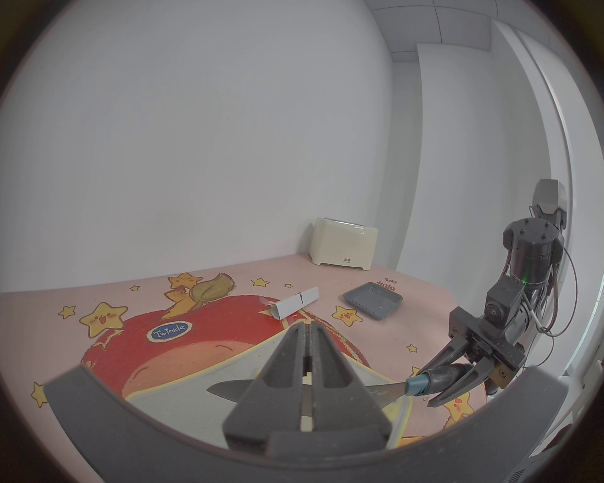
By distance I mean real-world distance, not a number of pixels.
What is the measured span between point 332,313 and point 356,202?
27.53 inches

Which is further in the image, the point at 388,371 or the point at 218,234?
the point at 218,234

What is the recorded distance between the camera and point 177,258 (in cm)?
27.7

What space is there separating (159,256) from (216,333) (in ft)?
0.638

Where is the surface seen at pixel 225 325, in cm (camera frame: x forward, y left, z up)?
(19.6, 10.9, -11.4)

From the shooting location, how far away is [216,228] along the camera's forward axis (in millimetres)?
333

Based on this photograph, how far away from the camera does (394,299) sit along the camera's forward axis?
0.348 metres

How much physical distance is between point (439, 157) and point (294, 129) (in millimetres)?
880

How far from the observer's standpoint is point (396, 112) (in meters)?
0.780

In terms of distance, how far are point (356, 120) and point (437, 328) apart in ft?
2.862

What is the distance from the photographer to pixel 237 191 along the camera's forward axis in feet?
1.149

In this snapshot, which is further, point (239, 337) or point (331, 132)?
point (331, 132)

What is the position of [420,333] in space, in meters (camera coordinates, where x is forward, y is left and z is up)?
(0.241, -0.214, -0.169)

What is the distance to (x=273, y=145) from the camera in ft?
1.283

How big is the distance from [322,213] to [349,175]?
0.875 feet

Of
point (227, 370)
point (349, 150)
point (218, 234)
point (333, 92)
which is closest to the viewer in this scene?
point (227, 370)

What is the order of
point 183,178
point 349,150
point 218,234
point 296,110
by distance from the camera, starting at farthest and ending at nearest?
point 349,150 > point 296,110 > point 218,234 > point 183,178

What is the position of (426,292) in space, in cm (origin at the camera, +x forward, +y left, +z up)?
(43.2, -38.1, -15.9)

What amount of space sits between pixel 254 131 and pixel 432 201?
3.126 ft

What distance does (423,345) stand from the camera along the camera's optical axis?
0.210 metres

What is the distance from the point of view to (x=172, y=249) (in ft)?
0.870

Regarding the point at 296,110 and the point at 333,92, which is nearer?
the point at 296,110

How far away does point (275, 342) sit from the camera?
0.190 meters
